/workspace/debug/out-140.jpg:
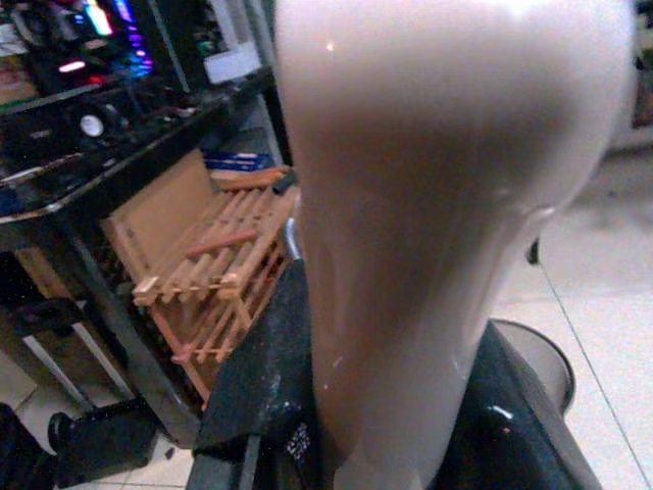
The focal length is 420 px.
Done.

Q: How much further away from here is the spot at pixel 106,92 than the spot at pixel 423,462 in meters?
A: About 0.964 metres further away.
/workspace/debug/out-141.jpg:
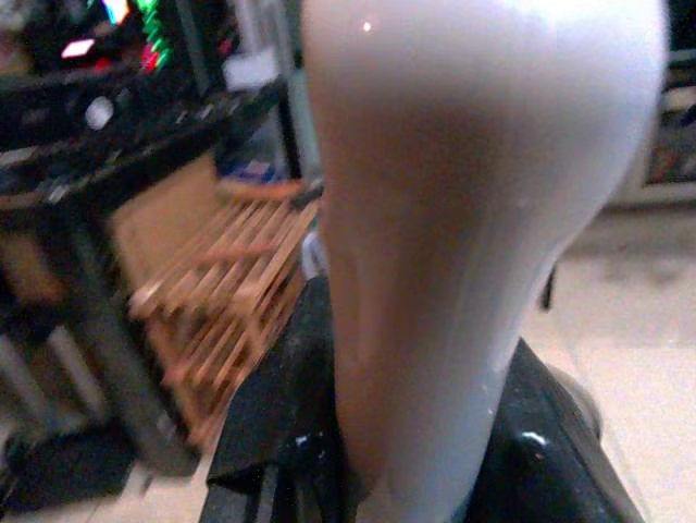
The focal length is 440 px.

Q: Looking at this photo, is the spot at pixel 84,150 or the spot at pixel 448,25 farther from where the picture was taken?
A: The farther one is the spot at pixel 84,150.
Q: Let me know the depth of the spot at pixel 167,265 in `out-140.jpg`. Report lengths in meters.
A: It's 0.893 metres away.
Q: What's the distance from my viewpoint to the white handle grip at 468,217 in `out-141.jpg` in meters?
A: I'd say 0.055 metres.
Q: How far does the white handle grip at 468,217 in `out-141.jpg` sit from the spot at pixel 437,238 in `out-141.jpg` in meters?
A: Somewhere around 0.005 metres.
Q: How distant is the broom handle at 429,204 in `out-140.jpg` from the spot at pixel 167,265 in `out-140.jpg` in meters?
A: Straight line: 0.916 metres.
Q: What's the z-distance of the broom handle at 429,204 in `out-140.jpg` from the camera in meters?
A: Estimated at 0.052 metres.
